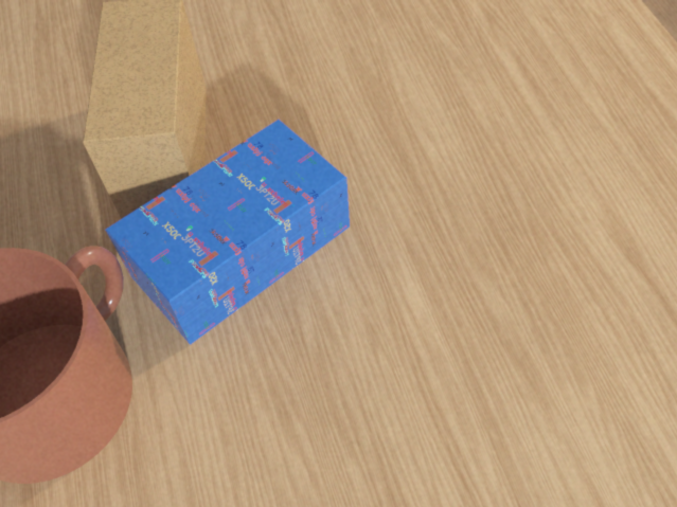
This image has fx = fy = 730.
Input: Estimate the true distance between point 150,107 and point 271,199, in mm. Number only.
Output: 88
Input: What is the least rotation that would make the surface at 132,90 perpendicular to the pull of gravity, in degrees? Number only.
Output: 0
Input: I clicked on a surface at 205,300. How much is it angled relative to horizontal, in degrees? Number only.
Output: 90
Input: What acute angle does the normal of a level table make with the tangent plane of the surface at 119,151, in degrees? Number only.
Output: 0
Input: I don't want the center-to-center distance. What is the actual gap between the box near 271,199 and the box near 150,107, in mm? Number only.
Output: 6
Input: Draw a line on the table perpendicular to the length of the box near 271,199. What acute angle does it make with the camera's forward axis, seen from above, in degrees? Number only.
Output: 41
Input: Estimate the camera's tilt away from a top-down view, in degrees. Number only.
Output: 34
